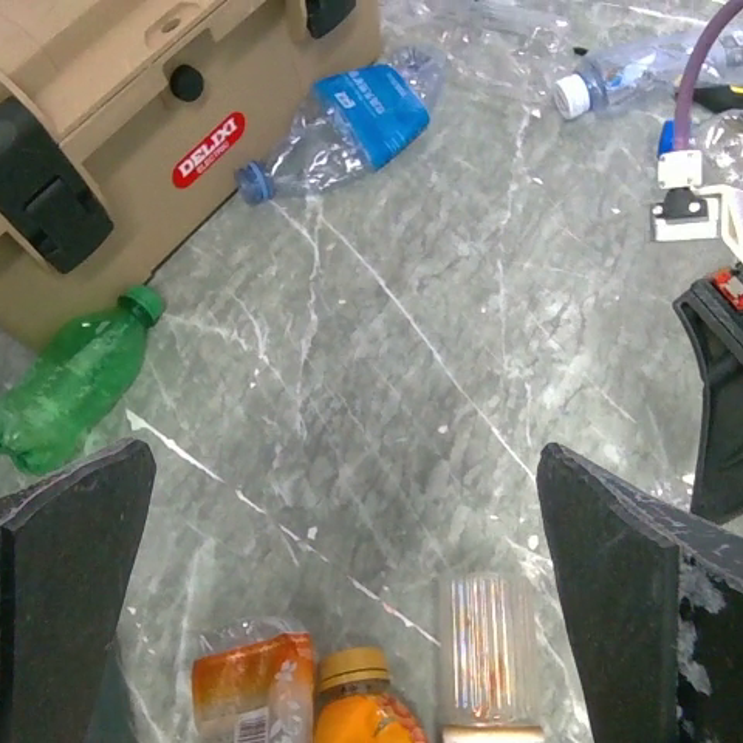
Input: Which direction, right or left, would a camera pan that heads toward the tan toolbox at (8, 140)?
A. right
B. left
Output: B
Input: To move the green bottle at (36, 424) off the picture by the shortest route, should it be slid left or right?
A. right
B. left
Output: B
